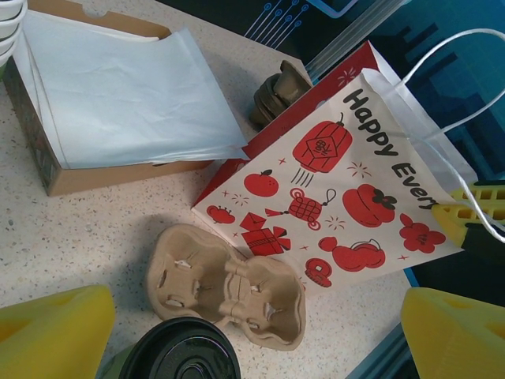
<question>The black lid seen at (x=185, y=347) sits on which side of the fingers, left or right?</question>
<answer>left</answer>
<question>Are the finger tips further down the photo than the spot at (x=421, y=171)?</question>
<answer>yes</answer>
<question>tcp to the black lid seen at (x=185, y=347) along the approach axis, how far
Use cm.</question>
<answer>6.4</answer>
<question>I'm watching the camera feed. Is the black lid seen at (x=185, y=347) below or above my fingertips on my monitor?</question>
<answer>below</answer>
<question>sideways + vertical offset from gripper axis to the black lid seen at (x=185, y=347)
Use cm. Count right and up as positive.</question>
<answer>-4.7, -11.2</answer>
